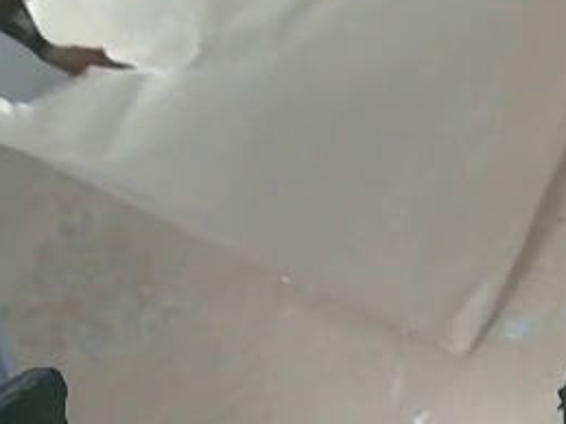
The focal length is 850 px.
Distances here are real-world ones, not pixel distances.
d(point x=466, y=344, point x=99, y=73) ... 272 mm
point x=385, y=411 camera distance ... 459 mm
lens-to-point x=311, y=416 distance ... 476 mm
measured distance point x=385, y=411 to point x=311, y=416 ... 44 mm
